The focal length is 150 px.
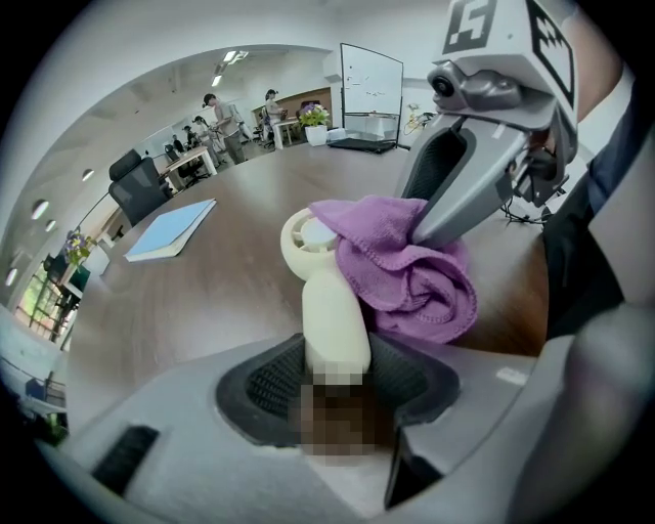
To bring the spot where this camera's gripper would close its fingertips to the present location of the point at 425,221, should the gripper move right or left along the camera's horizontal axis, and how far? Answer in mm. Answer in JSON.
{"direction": "right", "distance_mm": 54}

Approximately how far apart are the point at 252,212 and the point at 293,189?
8.7 centimetres

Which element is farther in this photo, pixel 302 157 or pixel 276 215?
pixel 302 157

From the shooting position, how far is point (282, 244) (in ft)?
0.38

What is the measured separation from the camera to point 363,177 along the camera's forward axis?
0.29 m

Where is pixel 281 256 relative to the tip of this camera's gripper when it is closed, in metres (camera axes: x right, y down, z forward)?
(-0.065, -0.055, 0.057)

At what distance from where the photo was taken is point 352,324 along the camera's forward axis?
3.41 inches

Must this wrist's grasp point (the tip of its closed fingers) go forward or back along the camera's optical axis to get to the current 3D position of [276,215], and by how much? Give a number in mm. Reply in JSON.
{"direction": "forward", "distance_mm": 109}

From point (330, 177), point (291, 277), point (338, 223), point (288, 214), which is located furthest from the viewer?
point (330, 177)

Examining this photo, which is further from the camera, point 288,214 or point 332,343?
point 288,214

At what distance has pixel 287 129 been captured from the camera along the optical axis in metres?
3.44

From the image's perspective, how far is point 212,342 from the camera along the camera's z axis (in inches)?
4.25

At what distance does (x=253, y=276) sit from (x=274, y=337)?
0.228 ft

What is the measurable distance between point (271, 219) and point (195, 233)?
0.469ft

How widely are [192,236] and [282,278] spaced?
0.20 m

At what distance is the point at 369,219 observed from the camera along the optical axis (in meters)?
0.10

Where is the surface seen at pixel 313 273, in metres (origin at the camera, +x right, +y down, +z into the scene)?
(-0.013, 0.011, 0.106)

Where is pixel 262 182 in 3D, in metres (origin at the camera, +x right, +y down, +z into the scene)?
(-0.157, -0.168, 0.307)

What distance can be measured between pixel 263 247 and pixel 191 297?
0.10 m

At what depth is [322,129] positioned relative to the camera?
0.45 metres

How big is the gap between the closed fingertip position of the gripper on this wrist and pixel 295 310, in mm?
45

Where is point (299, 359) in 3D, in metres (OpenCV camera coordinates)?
(-0.020, 0.060, 0.080)

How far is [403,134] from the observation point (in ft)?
6.31

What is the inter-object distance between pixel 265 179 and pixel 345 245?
0.32 meters

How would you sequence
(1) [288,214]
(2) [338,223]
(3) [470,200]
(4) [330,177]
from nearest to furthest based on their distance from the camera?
(3) [470,200]
(2) [338,223]
(1) [288,214]
(4) [330,177]

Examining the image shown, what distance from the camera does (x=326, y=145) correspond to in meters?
0.49

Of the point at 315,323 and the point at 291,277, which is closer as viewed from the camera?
the point at 315,323
